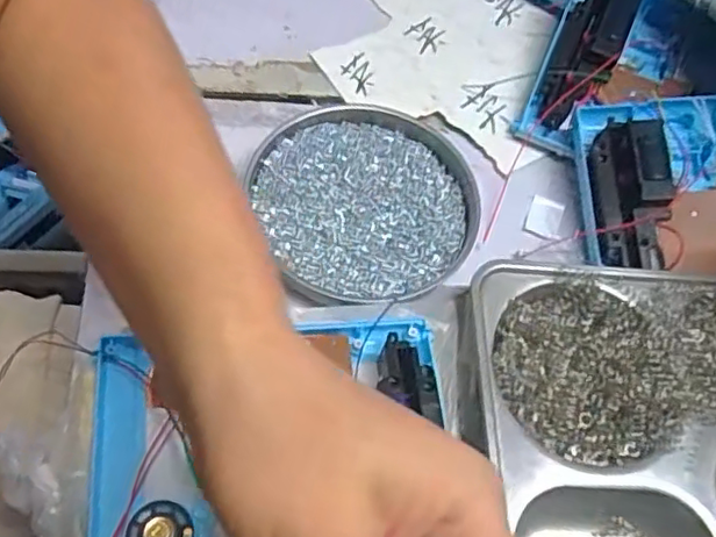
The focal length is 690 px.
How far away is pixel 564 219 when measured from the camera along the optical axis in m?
0.444

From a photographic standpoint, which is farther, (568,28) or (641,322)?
(568,28)

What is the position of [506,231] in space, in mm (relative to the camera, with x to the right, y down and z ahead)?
(93, -23, 439)

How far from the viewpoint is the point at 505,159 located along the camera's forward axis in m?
0.461

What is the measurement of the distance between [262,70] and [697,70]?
0.953 ft

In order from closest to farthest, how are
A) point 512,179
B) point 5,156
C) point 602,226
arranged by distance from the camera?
1. point 602,226
2. point 512,179
3. point 5,156

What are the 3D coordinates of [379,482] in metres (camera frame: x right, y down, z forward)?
(0.005, 0.055, 0.178)

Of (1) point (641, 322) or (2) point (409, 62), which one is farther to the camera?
(2) point (409, 62)

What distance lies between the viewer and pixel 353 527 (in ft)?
0.558

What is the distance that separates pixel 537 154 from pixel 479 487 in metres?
0.329

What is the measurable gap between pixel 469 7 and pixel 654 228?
8.84 inches

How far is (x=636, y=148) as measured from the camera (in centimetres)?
40.5

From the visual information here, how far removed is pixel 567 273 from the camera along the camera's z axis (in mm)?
382

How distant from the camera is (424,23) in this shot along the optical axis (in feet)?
1.667

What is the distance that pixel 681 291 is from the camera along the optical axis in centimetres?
38.6

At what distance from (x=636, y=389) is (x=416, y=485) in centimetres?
20.9

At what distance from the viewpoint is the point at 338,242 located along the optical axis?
409 mm

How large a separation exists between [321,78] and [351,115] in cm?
4.4

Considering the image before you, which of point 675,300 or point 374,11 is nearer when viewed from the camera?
point 675,300

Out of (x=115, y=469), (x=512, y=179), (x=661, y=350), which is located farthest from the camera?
(x=512, y=179)

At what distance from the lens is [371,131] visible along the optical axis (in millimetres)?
447

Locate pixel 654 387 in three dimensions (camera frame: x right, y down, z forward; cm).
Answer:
(14.7, 5.9, 35.2)

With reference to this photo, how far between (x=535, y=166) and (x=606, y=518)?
0.225 m
